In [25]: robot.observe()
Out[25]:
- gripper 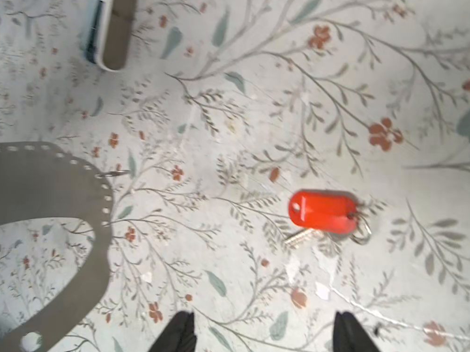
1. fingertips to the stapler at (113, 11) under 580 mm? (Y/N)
Y
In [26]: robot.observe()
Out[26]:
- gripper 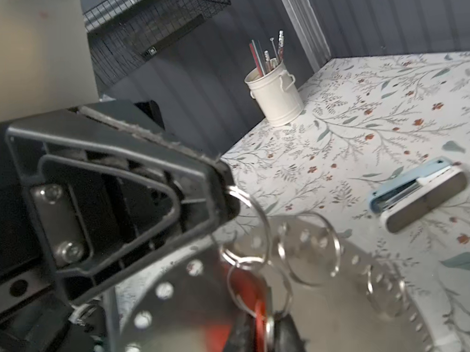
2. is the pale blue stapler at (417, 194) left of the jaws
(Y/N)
N
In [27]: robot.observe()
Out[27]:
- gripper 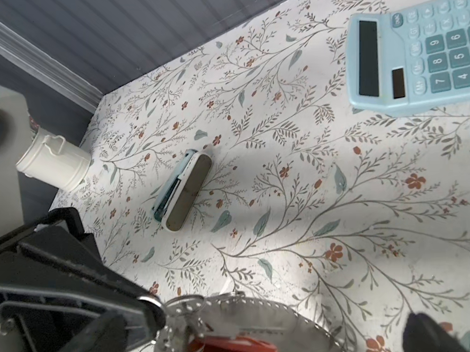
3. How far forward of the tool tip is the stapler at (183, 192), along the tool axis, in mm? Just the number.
283
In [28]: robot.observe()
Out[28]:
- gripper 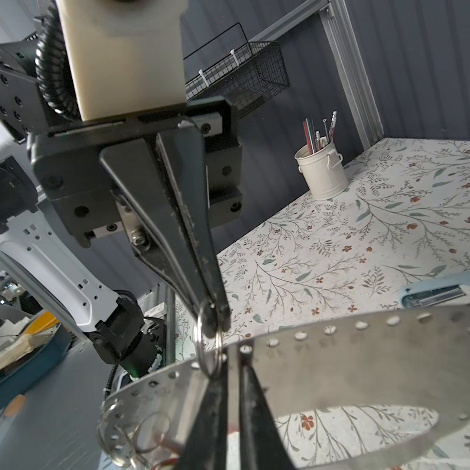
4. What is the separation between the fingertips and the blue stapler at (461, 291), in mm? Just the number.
316
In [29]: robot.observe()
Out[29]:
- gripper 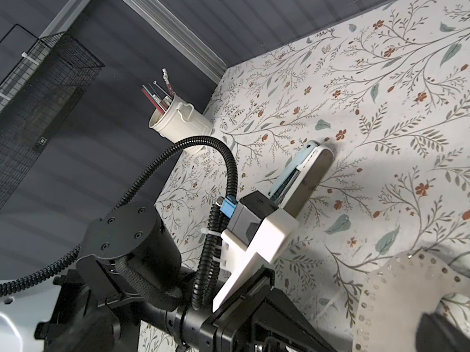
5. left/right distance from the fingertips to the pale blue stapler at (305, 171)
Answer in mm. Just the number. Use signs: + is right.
56
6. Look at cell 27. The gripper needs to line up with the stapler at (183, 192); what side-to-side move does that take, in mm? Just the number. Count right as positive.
-101
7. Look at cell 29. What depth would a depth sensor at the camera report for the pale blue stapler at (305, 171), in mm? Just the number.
402
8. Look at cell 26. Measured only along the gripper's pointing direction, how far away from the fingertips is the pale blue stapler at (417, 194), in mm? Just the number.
225
